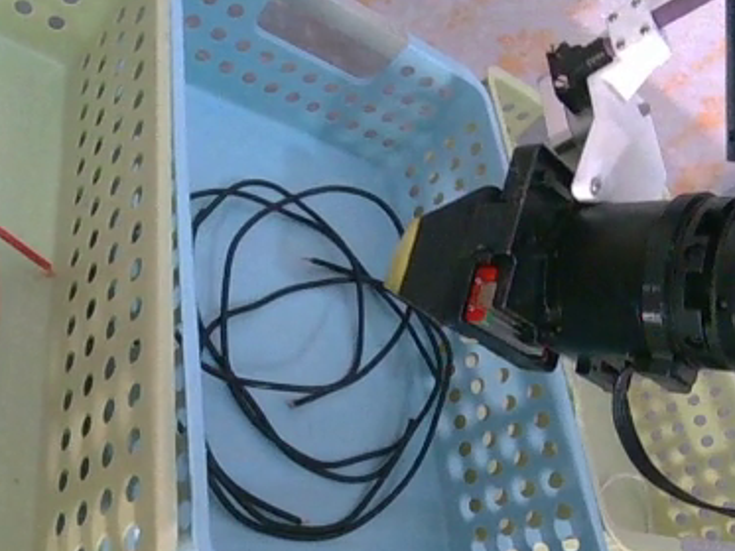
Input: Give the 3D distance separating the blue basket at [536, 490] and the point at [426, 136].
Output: approx 0.221 metres
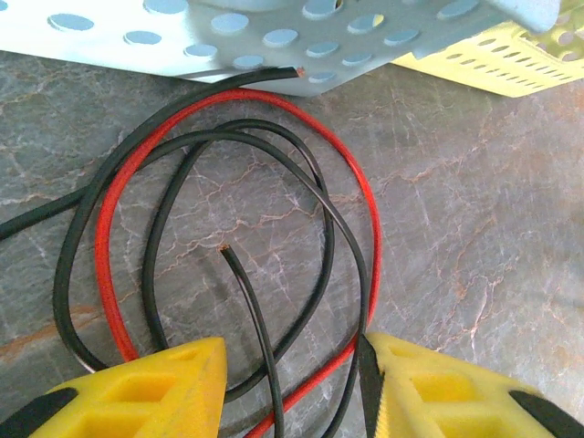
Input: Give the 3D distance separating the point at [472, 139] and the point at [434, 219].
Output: approx 0.076 metres
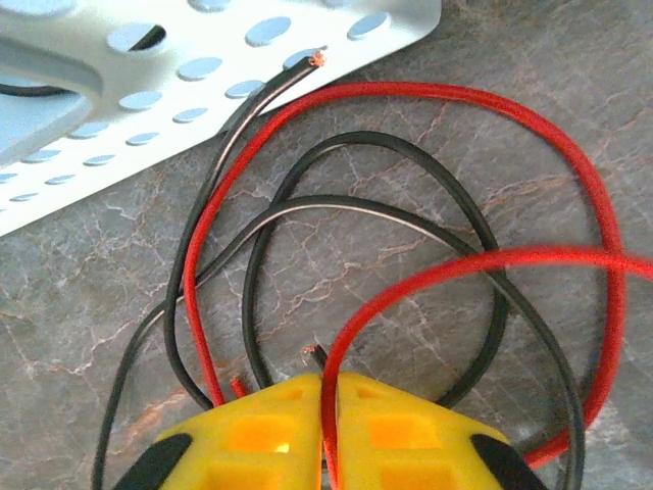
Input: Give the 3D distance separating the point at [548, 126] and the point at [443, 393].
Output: approx 0.069 metres
